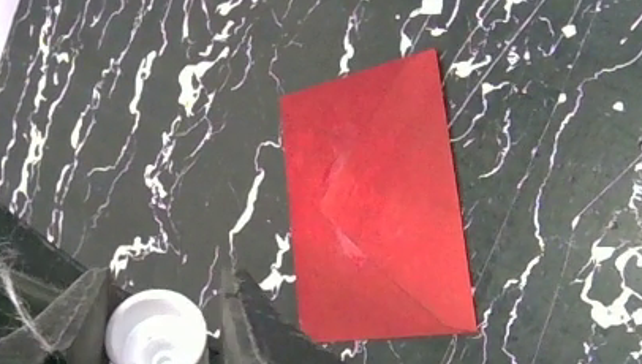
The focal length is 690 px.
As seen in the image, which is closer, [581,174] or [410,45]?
[581,174]

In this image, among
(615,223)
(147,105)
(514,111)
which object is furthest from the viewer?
(147,105)

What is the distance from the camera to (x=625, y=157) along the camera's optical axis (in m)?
0.370

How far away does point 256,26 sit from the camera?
0.494 meters

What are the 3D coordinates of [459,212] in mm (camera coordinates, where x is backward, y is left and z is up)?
(-402, -75, -17)

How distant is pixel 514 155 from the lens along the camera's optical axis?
15.56 inches

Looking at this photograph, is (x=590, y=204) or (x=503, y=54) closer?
(x=590, y=204)

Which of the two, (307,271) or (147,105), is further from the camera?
(147,105)

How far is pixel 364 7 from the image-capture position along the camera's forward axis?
0.453m

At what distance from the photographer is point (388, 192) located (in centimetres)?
42.4

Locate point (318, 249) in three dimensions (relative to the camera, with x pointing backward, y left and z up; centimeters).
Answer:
(-44.2, 0.3, -4.3)

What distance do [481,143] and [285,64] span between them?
0.482ft

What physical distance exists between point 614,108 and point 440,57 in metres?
0.098

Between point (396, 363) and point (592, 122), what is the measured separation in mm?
167

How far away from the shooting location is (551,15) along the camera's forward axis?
0.397 meters

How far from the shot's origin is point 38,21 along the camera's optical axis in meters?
0.624

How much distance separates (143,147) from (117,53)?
92 mm

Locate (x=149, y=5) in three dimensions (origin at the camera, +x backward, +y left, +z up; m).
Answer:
(-0.551, 0.141, 0.145)

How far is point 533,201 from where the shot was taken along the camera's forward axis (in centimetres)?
38.7

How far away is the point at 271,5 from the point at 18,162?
29.5 cm

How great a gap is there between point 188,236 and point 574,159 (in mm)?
259

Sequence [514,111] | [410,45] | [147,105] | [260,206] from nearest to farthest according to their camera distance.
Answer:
[514,111] < [410,45] < [260,206] < [147,105]

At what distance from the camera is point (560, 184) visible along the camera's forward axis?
1.251ft
